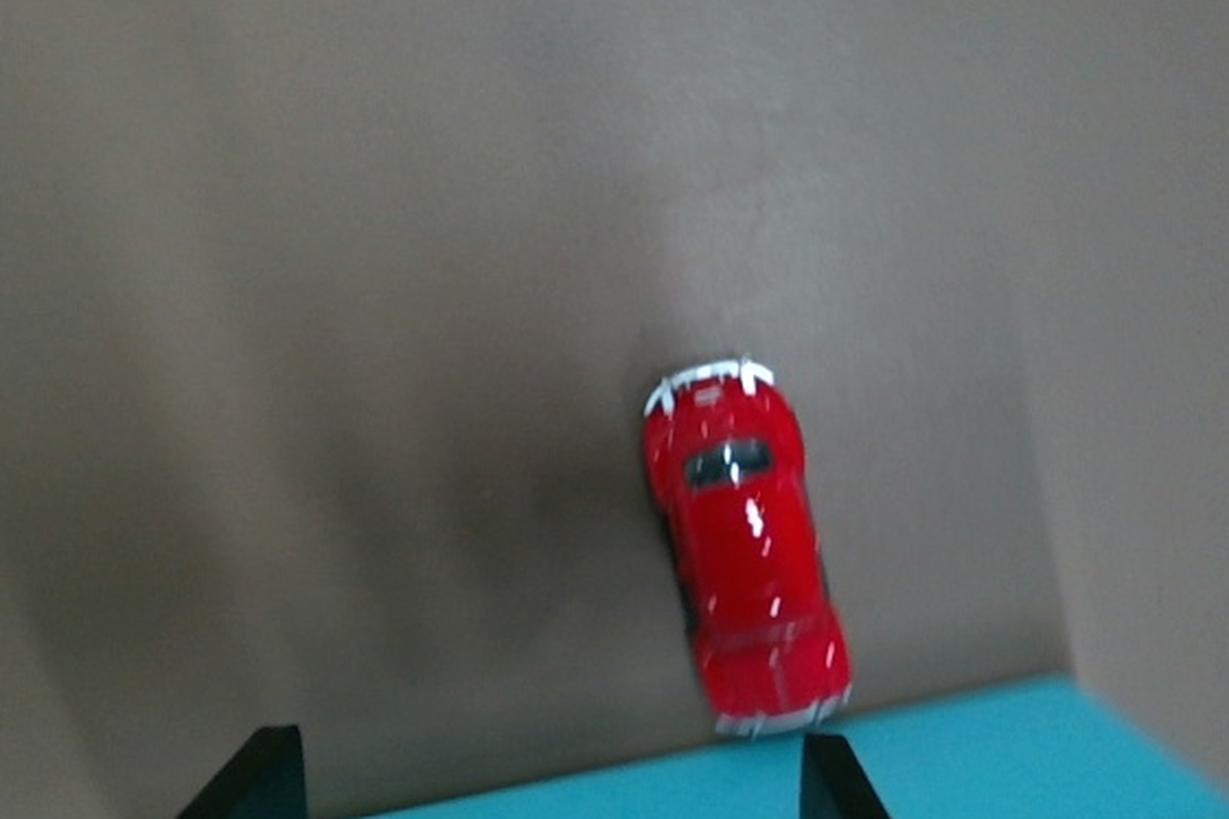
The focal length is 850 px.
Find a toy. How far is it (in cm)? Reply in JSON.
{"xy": [726, 452], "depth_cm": 23.8}
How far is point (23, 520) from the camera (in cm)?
27.5
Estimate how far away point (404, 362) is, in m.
0.261
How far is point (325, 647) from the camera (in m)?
0.281
